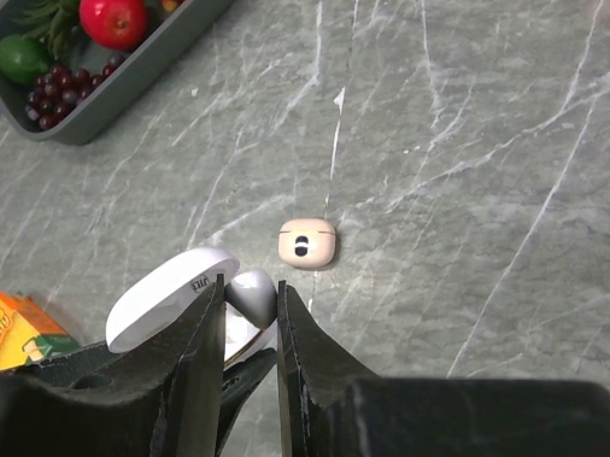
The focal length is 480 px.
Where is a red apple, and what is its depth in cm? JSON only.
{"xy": [112, 13], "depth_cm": 54.4}
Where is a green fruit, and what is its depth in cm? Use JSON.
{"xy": [22, 58], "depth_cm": 60.4}
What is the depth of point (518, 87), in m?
0.42
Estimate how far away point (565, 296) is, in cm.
36.6
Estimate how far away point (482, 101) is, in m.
0.42
